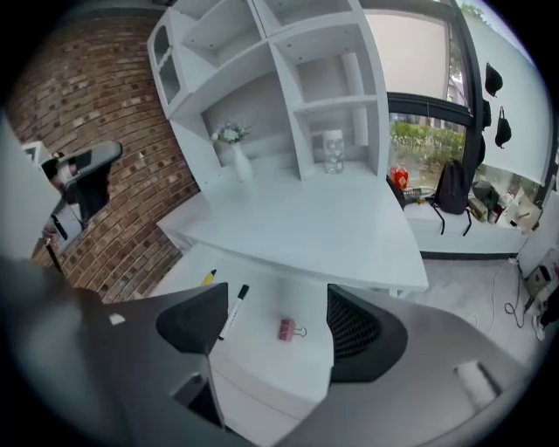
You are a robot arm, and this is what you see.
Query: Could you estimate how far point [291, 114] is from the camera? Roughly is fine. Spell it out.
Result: Thirty-five centimetres
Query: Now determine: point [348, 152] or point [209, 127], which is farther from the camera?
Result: Point [209, 127]
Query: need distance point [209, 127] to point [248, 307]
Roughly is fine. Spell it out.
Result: One hundred eight centimetres
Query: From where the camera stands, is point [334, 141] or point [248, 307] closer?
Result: Point [248, 307]
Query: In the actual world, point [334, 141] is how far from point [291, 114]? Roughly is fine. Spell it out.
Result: Sixteen centimetres
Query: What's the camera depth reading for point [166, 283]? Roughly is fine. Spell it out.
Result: Thirty-one centimetres
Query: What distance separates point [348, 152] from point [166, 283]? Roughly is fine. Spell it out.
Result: Eighty-seven centimetres
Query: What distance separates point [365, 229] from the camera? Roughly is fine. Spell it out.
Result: Twenty-three centimetres
